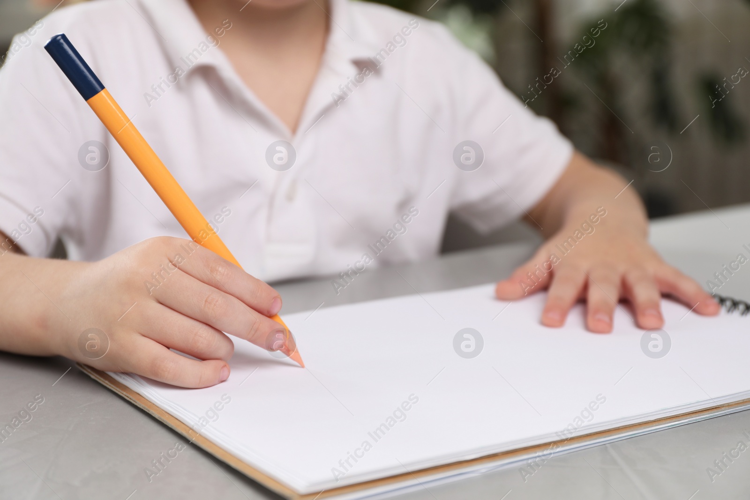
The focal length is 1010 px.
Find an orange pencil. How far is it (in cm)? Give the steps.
Position in the image: (141, 154)
Opposite edges: (51, 40), (303, 366)
Size in the image = √((303 − 51)² + (366 − 40)²) = 412 px
True size ≈ 16.5 cm
Distance from the camera = focal length × true size ÷ size in the image = 1010 × 16.5 ÷ 412 = 40.4 cm
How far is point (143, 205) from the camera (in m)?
0.577
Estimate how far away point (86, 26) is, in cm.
56.9
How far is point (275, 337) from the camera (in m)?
0.396
